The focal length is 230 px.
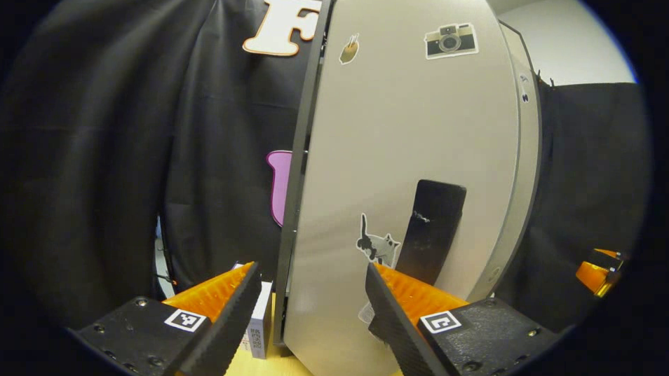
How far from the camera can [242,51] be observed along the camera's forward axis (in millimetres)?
523

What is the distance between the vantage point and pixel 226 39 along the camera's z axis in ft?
1.640

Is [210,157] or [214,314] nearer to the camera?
[214,314]

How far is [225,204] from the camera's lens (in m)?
0.623

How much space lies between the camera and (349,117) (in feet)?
0.706

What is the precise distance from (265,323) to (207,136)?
0.572 meters

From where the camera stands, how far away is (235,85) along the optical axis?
548 millimetres

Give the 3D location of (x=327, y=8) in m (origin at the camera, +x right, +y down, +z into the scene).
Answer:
(-0.004, -0.328, 0.249)

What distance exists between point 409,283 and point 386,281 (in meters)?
0.013

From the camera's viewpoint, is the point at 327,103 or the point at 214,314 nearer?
the point at 214,314

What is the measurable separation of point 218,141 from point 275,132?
17.3 centimetres

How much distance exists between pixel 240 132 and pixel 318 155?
0.439 meters

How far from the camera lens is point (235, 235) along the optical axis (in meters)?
0.654

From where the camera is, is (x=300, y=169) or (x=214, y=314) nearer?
(x=214, y=314)

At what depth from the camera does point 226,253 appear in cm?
65.5

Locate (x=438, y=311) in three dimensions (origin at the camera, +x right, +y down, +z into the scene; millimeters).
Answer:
(50, 67, 82)

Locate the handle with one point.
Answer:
(430, 232)

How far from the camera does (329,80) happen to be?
0.245 m
